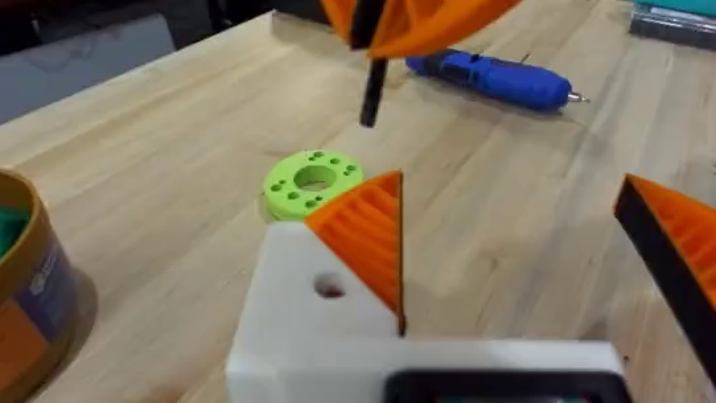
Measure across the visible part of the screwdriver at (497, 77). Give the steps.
True size ≈ 4.2 cm
Edges: (493, 97), (502, 61)
Apparent size = √((502 − 493)² + (97 − 61)²) = 37 px
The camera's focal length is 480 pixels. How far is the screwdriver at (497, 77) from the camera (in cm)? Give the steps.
Distance from the camera = focal length × true size ÷ apparent size = 480 × 4.2 ÷ 37 = 54.5 cm
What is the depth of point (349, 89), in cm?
59.5
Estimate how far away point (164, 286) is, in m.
0.353
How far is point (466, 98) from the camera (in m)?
0.582
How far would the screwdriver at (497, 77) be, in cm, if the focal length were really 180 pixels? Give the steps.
Distance from the camera = focal length × true size ÷ apparent size = 180 × 4.2 ÷ 37 = 20.4 cm
